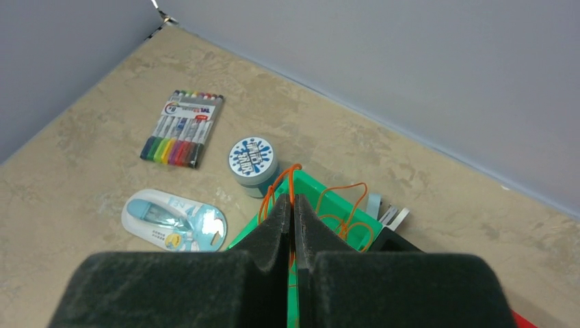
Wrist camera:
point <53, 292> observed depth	40 centimetres.
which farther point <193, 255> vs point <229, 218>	Point <229, 218>.
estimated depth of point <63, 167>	49 centimetres.
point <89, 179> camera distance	48 centimetres.
